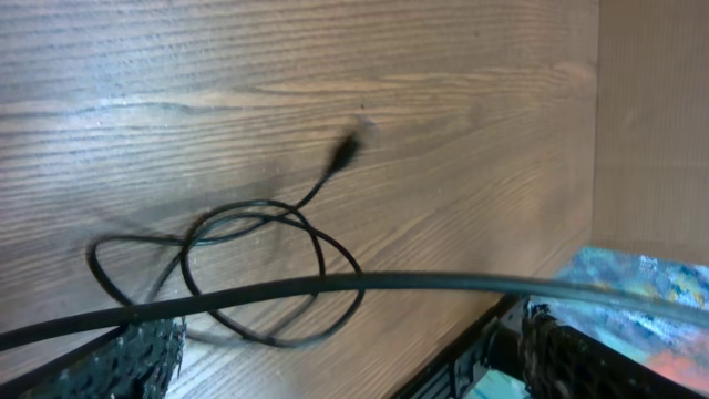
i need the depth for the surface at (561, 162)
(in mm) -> 715
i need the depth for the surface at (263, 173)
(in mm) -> 290
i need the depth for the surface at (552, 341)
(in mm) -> 84
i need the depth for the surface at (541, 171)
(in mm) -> 654
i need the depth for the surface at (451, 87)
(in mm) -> 446
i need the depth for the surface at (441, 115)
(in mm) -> 438
